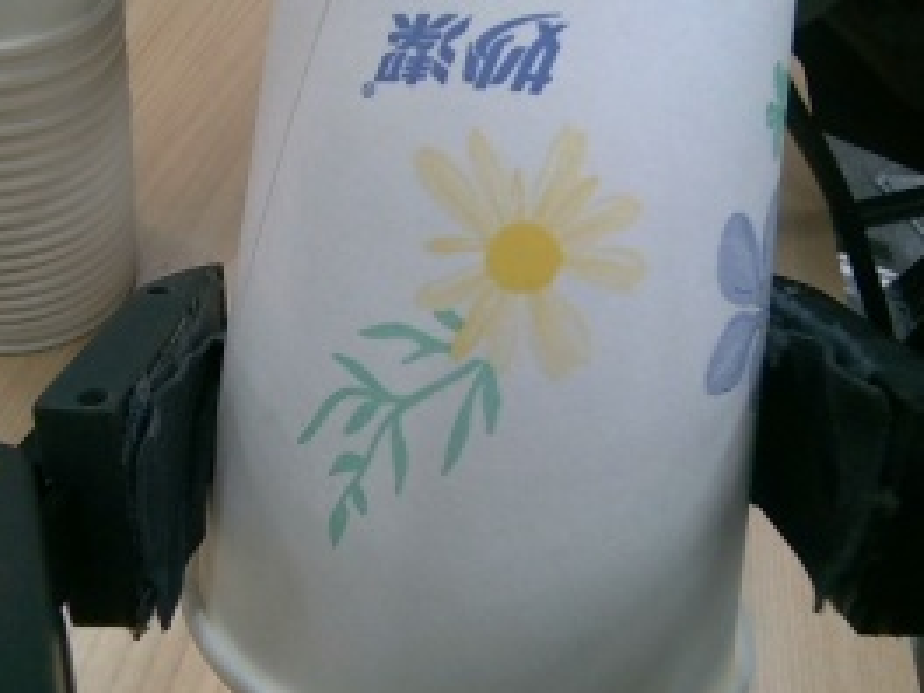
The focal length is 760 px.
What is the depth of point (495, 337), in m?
0.071
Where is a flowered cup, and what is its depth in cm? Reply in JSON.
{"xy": [470, 558], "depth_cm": 7.2}
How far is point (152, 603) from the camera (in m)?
0.078
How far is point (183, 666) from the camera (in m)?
0.182
